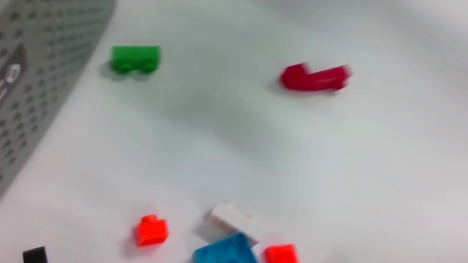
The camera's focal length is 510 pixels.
Is the green block at pixel x=128, y=58 thinner than 3 cm across? True or false?

true

which way should the green block at pixel x=128, y=58 move sideways to be horizontally centered in the image? one word please.

right

